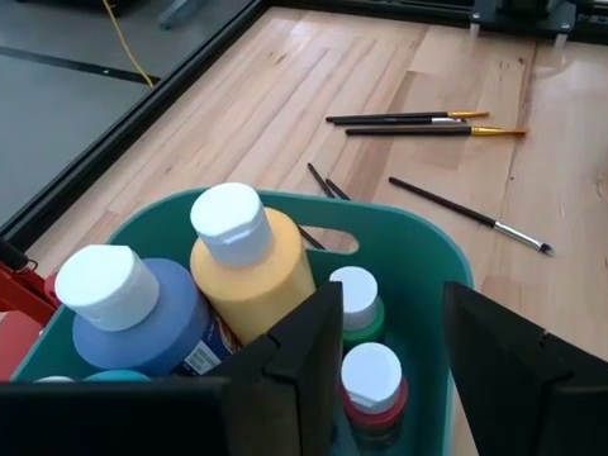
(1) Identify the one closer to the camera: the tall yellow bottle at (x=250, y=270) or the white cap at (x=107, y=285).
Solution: the white cap
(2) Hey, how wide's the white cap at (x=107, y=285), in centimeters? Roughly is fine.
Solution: 3 cm
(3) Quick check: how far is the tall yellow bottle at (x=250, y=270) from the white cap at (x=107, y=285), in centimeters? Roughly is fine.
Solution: 5 cm
